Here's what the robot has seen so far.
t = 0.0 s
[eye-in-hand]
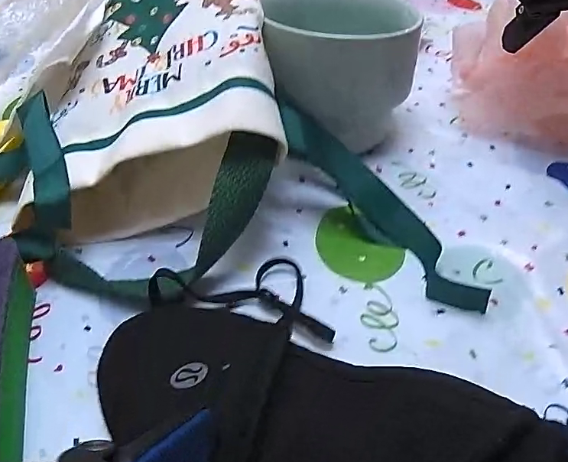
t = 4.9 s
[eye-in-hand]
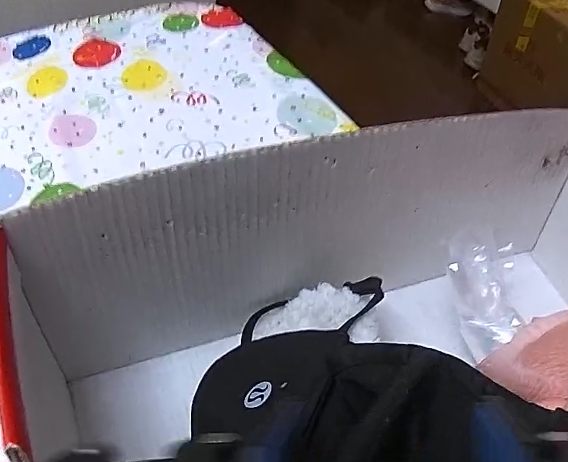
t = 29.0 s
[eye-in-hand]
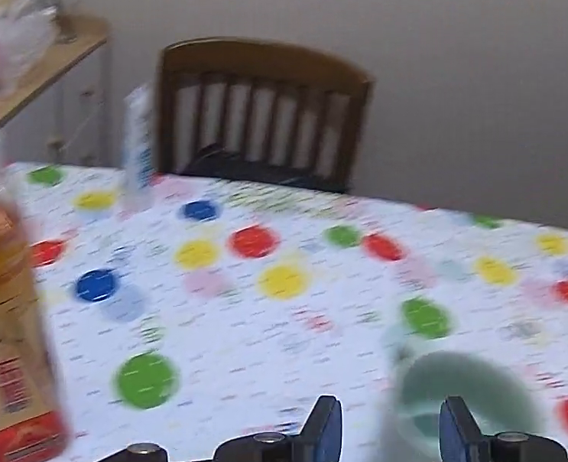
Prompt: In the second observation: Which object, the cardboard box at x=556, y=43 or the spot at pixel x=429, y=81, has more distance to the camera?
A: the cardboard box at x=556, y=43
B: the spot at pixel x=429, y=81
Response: B

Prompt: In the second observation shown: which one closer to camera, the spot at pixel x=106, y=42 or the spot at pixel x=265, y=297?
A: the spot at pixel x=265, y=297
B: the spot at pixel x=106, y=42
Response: A

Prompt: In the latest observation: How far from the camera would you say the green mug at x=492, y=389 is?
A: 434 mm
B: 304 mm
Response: B

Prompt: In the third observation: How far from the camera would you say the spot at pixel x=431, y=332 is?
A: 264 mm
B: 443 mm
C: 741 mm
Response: B

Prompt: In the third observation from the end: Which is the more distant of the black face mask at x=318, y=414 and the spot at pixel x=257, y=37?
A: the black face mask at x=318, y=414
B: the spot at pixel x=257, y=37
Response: B

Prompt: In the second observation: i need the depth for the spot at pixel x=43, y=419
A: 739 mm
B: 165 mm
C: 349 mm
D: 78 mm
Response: B

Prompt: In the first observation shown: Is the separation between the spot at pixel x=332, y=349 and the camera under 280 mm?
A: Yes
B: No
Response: A

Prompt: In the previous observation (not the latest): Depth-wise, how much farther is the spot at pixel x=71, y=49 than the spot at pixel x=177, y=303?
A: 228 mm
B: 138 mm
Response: A

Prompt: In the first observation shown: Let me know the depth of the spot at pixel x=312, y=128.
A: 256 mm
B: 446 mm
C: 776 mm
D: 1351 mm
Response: A

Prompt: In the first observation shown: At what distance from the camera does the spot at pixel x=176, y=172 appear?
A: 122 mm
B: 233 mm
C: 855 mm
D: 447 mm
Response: B

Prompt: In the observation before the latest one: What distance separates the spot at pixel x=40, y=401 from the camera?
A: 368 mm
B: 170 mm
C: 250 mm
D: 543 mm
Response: B

